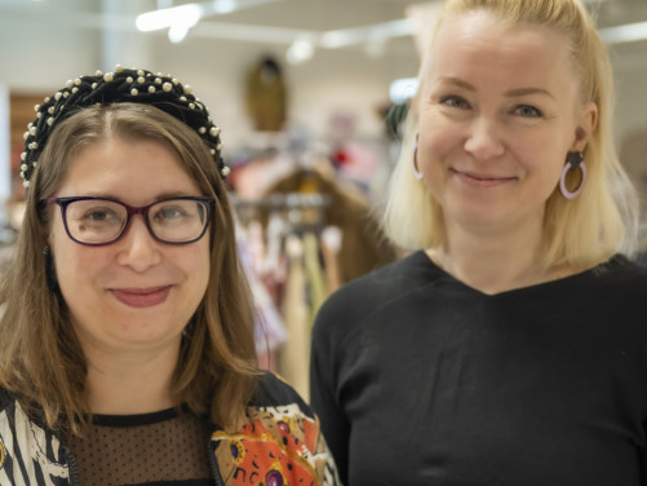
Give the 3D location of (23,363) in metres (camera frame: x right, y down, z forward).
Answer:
(-0.43, 0.17, 1.45)

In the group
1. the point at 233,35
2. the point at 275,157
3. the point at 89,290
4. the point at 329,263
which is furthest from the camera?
the point at 233,35

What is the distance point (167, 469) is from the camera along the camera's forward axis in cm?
149

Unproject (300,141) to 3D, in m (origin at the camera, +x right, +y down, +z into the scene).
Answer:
(-0.16, -0.71, 7.08)

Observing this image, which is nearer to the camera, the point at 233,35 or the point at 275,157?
the point at 275,157

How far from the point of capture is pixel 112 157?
1.44m

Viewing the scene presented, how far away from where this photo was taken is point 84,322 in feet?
4.71

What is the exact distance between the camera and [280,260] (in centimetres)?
468

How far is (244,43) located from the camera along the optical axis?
39.2 feet

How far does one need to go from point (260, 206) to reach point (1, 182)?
225 inches

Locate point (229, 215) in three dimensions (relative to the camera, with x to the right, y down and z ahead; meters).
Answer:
(-0.15, -0.04, 1.61)

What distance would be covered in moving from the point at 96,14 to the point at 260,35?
1.91 meters

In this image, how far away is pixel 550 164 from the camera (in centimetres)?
163

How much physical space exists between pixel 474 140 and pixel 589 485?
567mm

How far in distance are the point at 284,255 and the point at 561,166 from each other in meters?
3.09

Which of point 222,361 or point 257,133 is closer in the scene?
point 222,361

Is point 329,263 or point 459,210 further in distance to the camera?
point 329,263

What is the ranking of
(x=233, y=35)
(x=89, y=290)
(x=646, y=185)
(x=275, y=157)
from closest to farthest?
(x=89, y=290) < (x=275, y=157) < (x=646, y=185) < (x=233, y=35)

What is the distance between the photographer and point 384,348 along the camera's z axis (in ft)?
5.77

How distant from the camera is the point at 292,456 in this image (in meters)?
1.61

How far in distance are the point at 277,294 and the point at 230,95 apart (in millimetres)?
7499

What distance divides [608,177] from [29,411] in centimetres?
108

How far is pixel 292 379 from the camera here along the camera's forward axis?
14.9 ft
